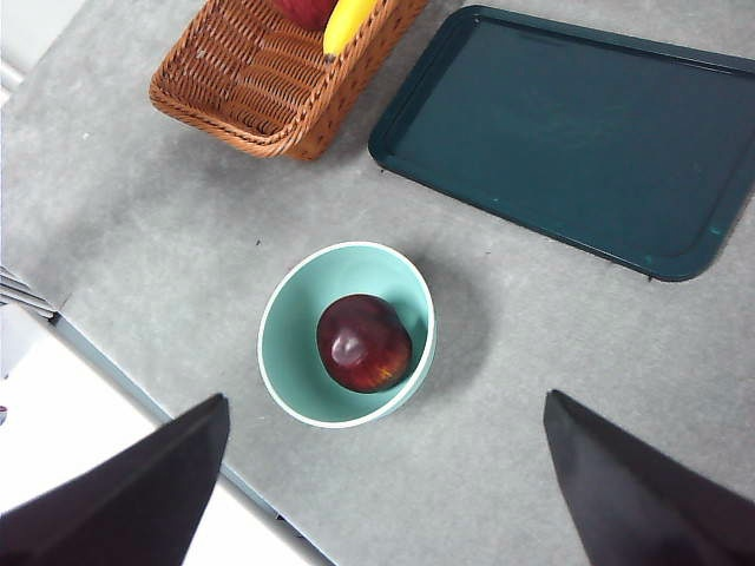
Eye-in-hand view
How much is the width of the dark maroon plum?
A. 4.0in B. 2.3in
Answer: B. 2.3in
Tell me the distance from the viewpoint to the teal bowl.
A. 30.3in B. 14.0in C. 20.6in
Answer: B. 14.0in
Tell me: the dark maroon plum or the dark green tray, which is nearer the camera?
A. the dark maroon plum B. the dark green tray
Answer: A. the dark maroon plum
